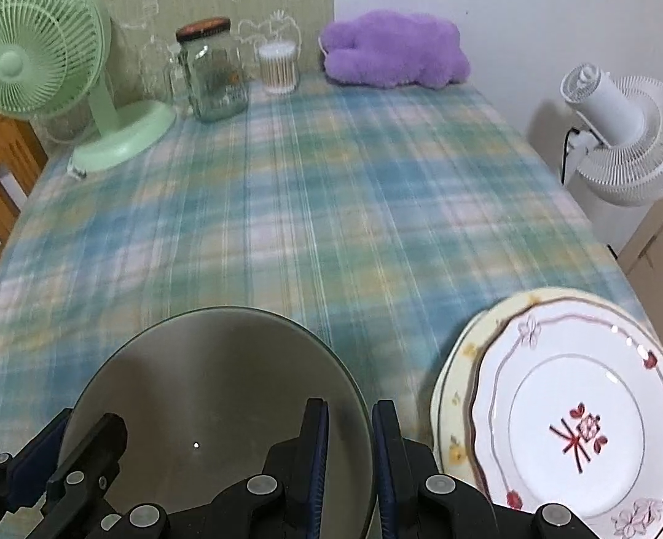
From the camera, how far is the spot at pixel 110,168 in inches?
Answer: 17.2
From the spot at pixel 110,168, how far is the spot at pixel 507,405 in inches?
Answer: 20.4
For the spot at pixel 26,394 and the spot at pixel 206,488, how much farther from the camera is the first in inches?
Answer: 4.0
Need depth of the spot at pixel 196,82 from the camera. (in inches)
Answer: 16.7
